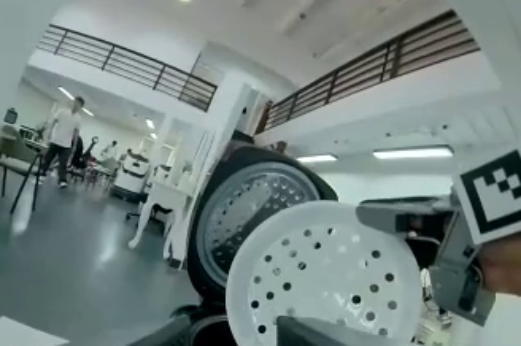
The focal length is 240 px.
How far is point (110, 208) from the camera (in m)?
3.647
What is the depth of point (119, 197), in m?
4.687
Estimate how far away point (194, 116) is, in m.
5.645
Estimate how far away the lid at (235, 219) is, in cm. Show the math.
True size ≈ 23.7 cm
Edge pixels: (186, 265), (296, 162)
Size in pixels = √((296 - 186)² + (265 - 162)²) = 151 px
Distance = focal length · true size / size in pixels = 240 · 23.7 / 151 = 37.7 cm
